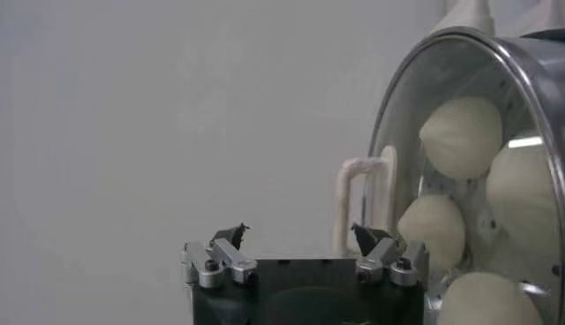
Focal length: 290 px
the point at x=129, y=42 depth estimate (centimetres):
59.1
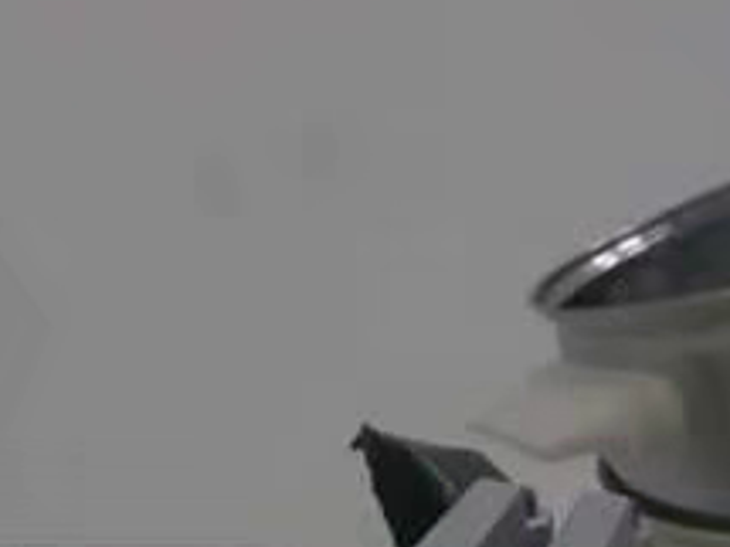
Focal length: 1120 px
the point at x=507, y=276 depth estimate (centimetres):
77.2
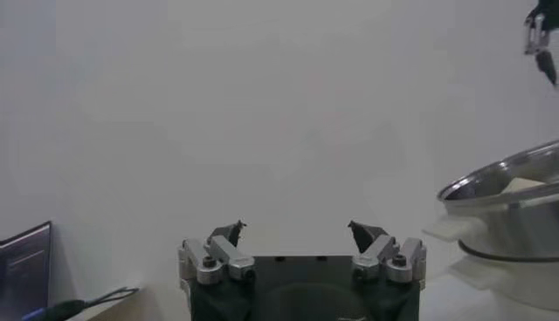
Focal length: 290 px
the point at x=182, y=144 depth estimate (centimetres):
71.2
